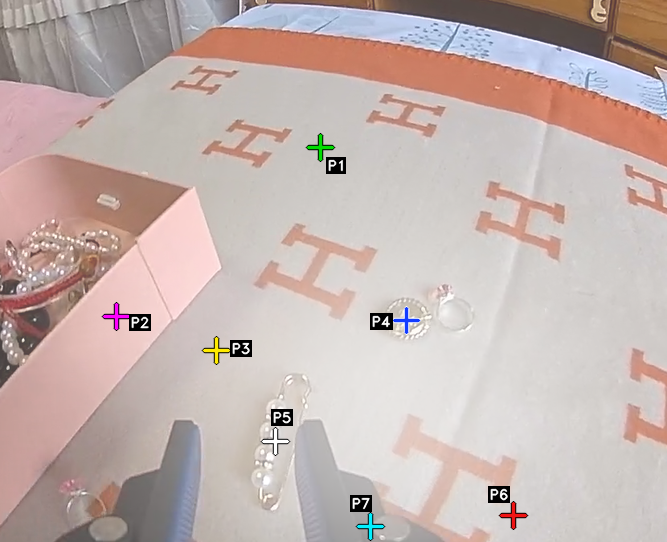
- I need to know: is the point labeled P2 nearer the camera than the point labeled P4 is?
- yes
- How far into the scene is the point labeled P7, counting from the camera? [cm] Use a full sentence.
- The camera sees the point labeled P7 at a depth of 7.9 centimetres.
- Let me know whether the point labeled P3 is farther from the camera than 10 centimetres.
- yes
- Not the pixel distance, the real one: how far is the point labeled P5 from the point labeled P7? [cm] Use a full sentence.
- The Euclidean distance from the point labeled P5 to the point labeled P7 measures 9.6 centimetres.
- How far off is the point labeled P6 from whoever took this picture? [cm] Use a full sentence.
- The camera sees the point labeled P6 at a depth of 14.6 centimetres.
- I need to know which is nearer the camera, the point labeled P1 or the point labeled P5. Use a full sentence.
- Of the point labeled P5 and the point labeled P1, the one nearer the lens is the point labeled P5.
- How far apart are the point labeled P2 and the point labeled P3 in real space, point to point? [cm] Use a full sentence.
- The point labeled P2 and the point labeled P3 are 4.4 centimetres apart.
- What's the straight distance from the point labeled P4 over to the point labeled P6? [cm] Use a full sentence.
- The distance from the point labeled P4 to the point labeled P6 is 9.0 centimetres.
